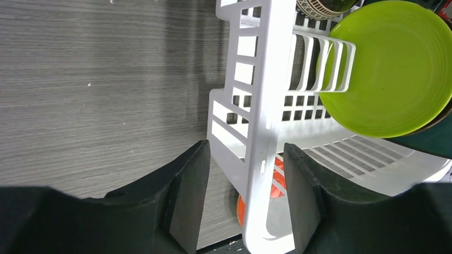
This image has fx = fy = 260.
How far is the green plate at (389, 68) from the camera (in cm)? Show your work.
Physical span ~ 15.2 cm
Edges: (381, 137), (403, 1)
Span in pixels = sqrt((403 - 381)**2 + (137 - 1)**2) = 138 px
Depth = focal length * physical span / span in pixels = 260 * 15.2 / 138 = 28.6 cm
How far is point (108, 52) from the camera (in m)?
0.220
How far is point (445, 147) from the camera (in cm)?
28.7
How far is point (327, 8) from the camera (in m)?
0.278
